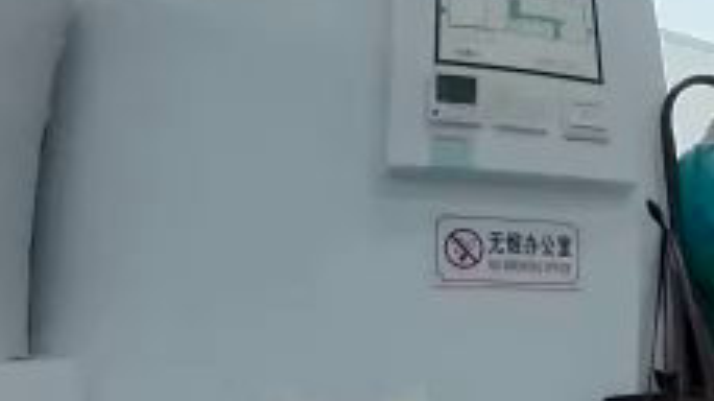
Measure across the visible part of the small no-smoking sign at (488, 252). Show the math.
True size ≈ 24.2 cm
Opposite edges: (435, 251), (576, 255)
Size in the image = sqrt((576 - 435)^2 + (255 - 251)^2) = 141 px
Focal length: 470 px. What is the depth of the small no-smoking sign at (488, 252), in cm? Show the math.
Distance = focal length * true size / size in the image = 470 * 24.2 / 141 = 80.7 cm
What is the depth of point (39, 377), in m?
0.554
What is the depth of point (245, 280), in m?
0.715
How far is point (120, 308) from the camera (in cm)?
67.9
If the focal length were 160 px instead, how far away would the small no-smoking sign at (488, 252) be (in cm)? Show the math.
Distance = focal length * true size / size in the image = 160 * 24.2 / 141 = 27.5 cm
